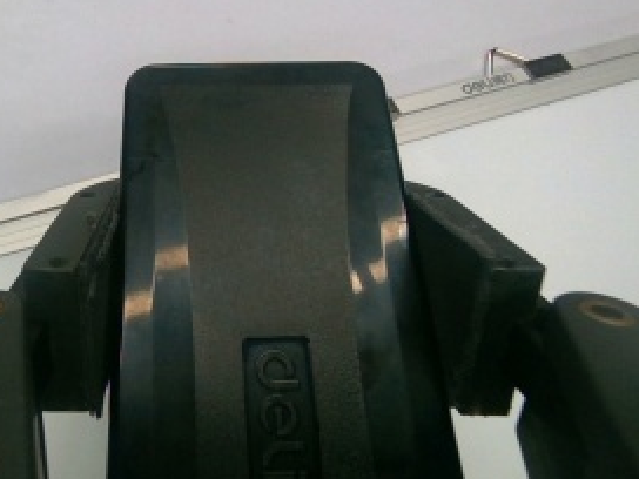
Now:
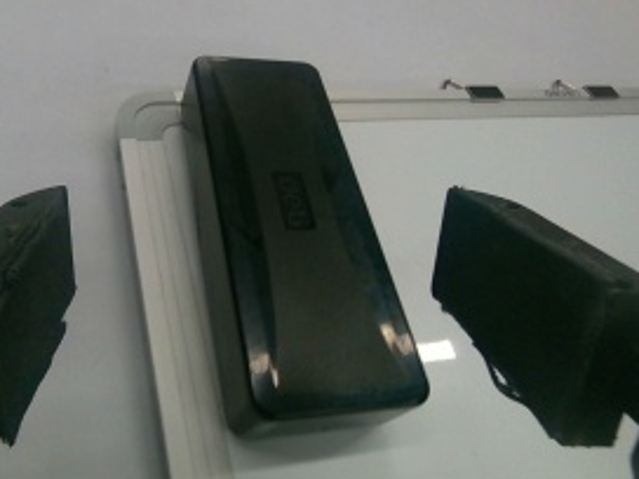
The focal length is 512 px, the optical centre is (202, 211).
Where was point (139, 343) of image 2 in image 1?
out of view
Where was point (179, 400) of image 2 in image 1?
out of view
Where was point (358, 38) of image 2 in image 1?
[210, 51]
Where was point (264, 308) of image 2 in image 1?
out of view
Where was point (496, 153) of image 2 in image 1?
hidden
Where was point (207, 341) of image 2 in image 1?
out of view
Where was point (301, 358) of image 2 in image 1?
out of view
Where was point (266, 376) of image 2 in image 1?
out of view
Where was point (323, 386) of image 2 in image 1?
out of view
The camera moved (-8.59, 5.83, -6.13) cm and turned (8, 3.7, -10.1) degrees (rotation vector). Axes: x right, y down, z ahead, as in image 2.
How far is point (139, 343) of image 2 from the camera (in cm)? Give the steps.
In image 1: out of view, so can't triangulate
Depth by eye ~ 16.4 cm
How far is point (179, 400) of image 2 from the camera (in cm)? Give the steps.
In image 1: out of view, so can't triangulate
Depth by eye ~ 14.5 cm
